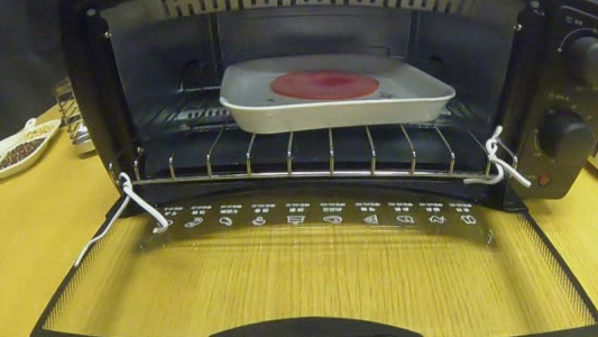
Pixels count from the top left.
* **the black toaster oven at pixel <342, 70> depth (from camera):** 29 cm
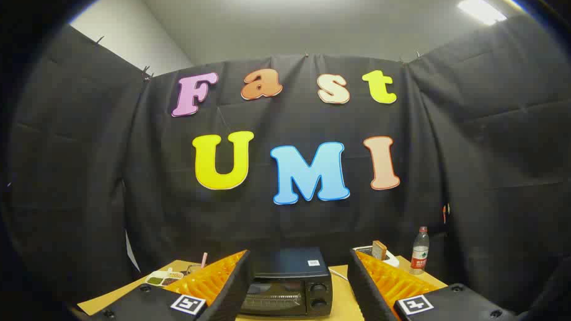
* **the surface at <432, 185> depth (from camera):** 81 cm
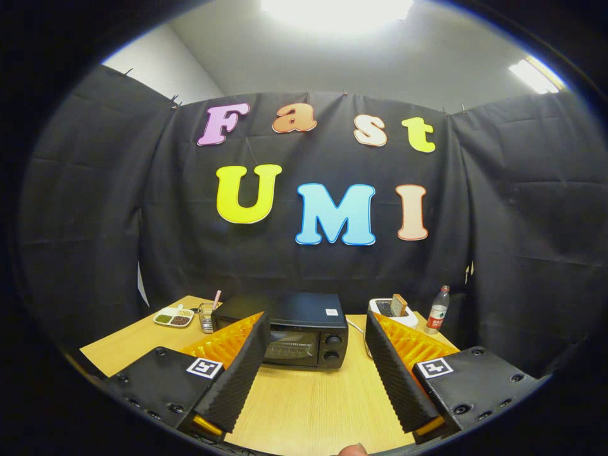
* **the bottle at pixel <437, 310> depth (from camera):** 56 cm
